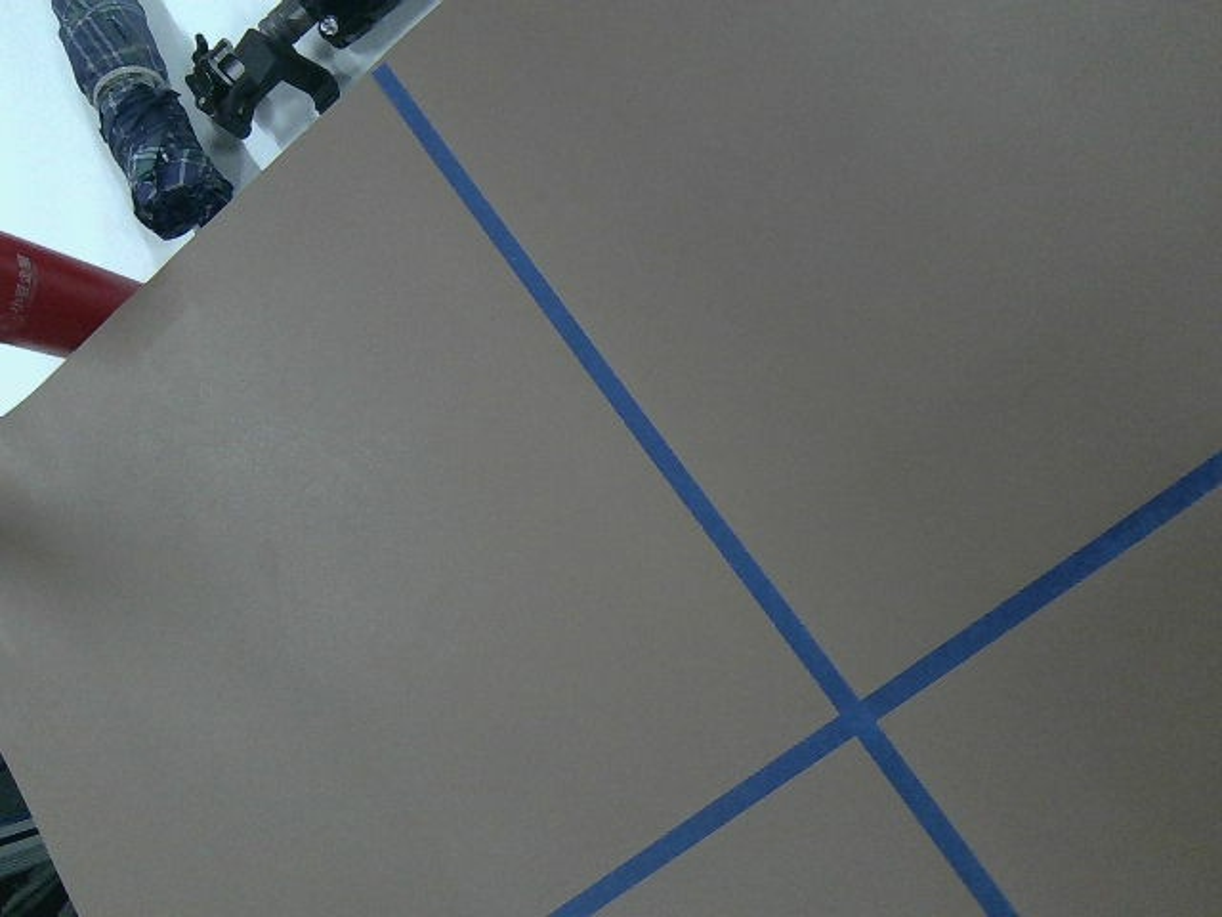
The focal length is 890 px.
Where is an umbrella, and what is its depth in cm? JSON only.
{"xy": [180, 190], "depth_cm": 56.4}
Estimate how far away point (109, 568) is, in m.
0.489
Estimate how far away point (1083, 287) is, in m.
0.361
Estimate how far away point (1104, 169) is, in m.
0.363
